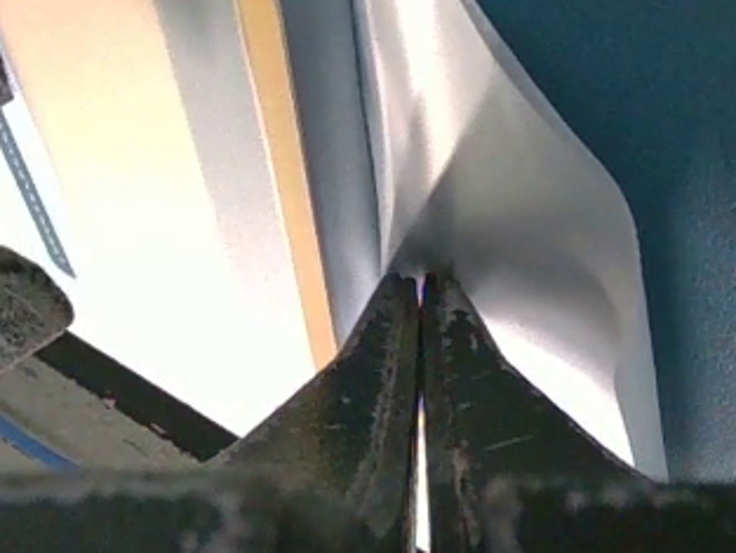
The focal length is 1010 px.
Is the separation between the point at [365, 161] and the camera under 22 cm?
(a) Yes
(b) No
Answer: (a) Yes
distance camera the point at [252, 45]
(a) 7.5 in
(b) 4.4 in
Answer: (b) 4.4 in
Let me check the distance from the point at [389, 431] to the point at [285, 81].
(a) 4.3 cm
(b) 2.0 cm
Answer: (a) 4.3 cm
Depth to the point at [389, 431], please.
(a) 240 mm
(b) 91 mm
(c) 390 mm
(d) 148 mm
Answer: (b) 91 mm
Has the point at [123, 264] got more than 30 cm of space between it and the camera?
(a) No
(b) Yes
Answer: (a) No
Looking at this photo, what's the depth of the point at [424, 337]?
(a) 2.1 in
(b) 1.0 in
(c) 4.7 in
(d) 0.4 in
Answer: (c) 4.7 in
